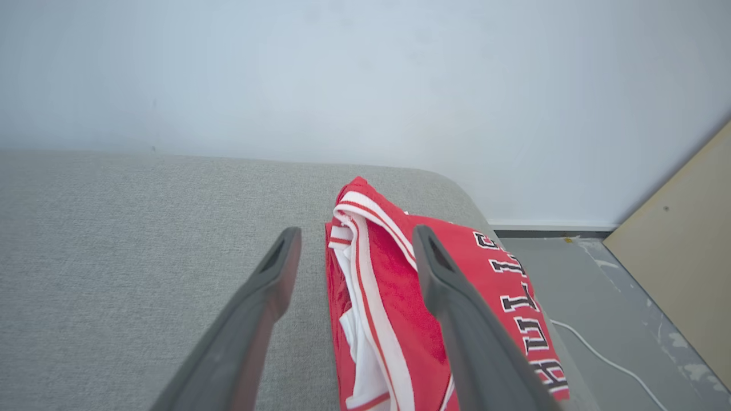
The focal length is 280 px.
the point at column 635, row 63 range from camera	537 mm.
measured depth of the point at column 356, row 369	173 mm.
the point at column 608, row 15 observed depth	468 mm.
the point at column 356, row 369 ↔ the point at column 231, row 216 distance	210 mm.
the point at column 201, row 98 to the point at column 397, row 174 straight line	356 mm.
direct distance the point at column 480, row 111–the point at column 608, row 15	261 mm.
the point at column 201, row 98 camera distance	471 mm.
